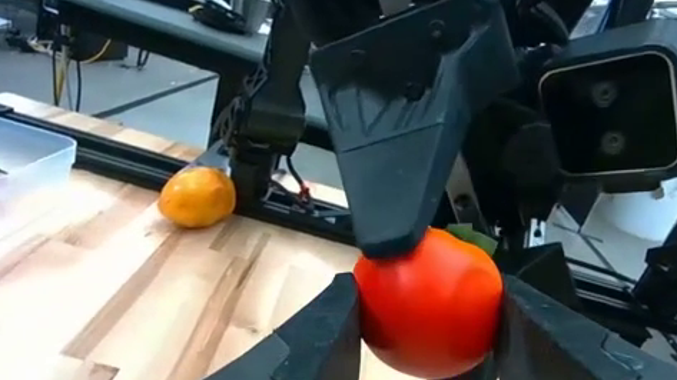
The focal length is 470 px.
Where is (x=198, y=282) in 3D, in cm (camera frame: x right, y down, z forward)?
(-13.4, 9.0, 45.8)

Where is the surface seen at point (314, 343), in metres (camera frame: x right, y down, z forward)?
(-0.004, 0.024, 0.071)

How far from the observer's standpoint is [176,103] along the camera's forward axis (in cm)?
381.2

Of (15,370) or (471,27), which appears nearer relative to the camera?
(471,27)

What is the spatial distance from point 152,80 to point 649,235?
449.6 centimetres

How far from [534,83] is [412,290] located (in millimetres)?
112

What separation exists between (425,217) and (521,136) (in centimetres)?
8.7

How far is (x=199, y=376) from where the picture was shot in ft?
1.157

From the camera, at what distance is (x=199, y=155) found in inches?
29.09

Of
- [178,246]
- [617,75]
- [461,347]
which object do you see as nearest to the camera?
[461,347]

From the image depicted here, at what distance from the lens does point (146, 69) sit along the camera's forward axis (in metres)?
4.352

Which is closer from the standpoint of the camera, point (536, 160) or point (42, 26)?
point (536, 160)

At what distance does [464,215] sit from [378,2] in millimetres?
77

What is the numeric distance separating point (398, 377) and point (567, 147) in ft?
0.983

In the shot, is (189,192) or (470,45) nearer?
(470,45)

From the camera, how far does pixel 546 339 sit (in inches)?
2.78

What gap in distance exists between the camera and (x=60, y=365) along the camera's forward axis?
33.3cm

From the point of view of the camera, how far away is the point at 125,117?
3.218m

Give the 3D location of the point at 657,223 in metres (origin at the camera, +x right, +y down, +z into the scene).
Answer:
(2.791, 0.290, 3.762)

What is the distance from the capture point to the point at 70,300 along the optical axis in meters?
0.392

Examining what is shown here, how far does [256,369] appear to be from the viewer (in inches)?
2.50

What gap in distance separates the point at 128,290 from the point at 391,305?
0.390 meters

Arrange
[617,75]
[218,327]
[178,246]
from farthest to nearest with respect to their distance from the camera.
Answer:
[178,246]
[218,327]
[617,75]
